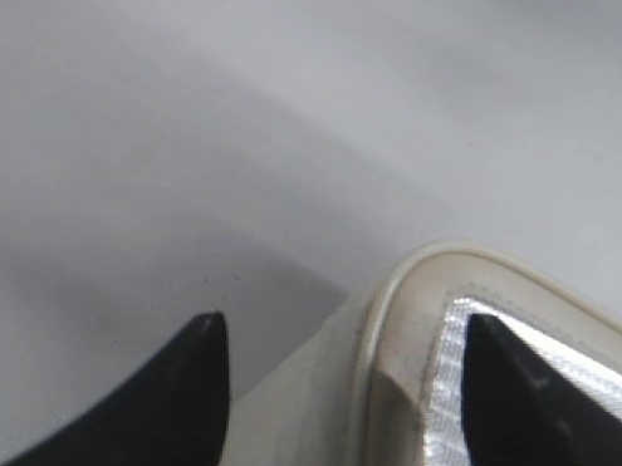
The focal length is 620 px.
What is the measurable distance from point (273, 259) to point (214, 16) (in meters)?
0.16

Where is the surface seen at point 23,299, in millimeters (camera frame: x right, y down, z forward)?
(-119, 27, 264)

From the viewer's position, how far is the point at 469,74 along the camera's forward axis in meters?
0.41

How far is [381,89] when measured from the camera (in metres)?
0.38

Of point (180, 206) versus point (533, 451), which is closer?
point (533, 451)

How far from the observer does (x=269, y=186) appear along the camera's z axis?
1.054ft

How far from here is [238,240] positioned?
0.30 metres

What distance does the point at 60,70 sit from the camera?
0.32m

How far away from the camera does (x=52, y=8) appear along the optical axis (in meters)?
0.33

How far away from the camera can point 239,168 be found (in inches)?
12.61

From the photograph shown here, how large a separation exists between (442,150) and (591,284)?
115 millimetres

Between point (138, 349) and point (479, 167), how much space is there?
0.22 meters

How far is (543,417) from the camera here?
0.08 metres

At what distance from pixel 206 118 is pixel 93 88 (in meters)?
0.06

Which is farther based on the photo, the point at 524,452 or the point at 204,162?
the point at 204,162

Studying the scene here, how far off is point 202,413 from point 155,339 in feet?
0.57

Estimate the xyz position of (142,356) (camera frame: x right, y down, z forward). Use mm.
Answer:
(-70, 51, 265)

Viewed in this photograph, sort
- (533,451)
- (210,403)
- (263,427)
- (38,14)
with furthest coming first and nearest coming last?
1. (38,14)
2. (263,427)
3. (210,403)
4. (533,451)

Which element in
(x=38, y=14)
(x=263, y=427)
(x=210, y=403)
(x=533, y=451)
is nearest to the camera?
(x=533, y=451)

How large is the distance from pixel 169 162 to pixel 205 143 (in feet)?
0.07

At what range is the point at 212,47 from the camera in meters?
0.35

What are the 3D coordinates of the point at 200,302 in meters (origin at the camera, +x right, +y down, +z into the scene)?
(-0.049, 0.031, 0.283)
